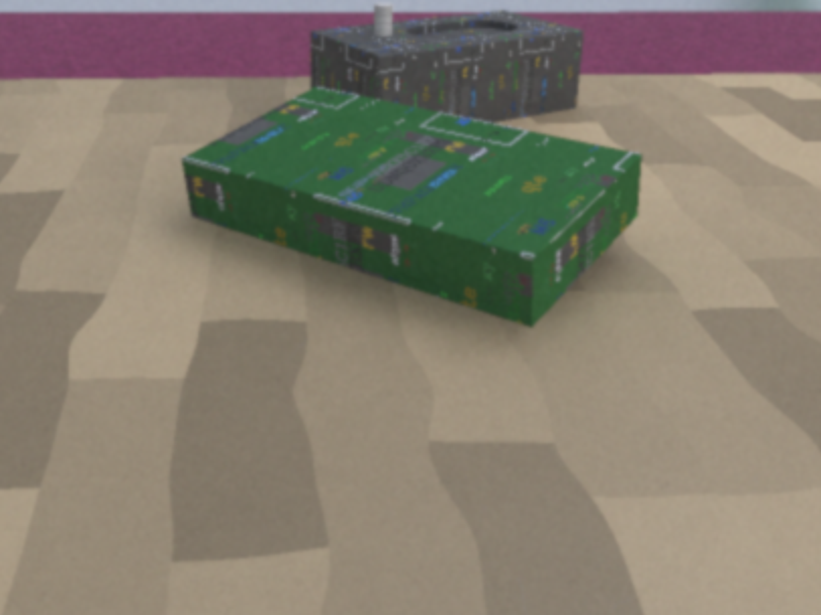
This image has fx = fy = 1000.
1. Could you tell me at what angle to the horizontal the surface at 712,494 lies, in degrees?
0
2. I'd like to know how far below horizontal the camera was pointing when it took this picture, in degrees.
27
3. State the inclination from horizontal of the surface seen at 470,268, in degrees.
82
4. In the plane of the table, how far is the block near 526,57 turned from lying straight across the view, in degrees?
34
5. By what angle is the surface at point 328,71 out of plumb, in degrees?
0
